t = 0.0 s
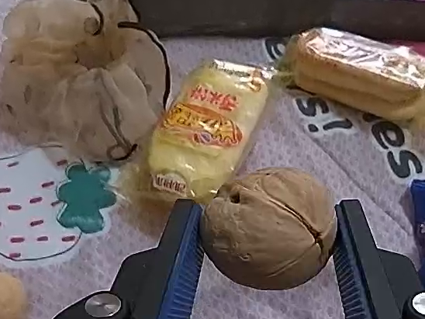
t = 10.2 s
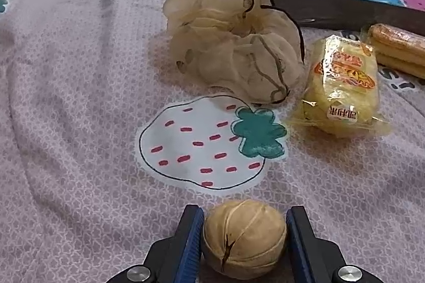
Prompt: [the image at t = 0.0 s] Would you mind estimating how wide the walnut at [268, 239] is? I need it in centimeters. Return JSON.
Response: {"value_cm": 3.1}

